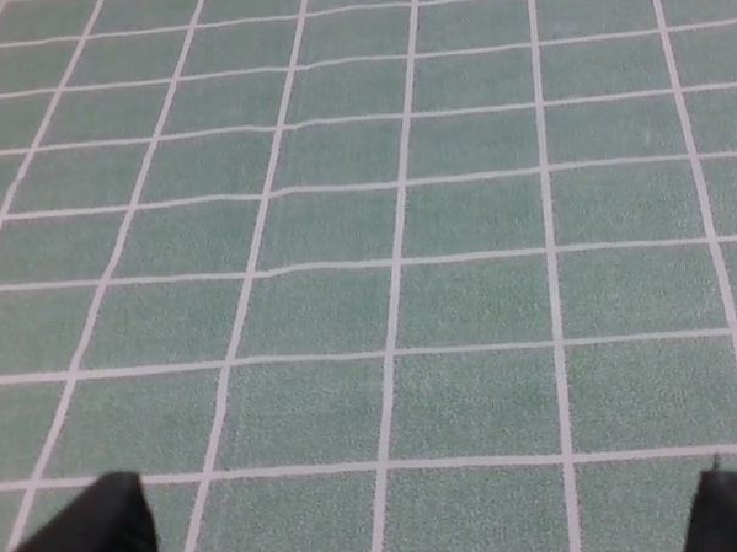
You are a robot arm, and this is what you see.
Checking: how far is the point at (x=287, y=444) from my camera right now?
It's about 30.4 cm away.

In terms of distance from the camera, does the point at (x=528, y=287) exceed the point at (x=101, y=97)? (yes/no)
No

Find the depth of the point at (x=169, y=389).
It's roughly 32.6 cm from the lens.

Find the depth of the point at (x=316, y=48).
Looks like 44.8 cm.

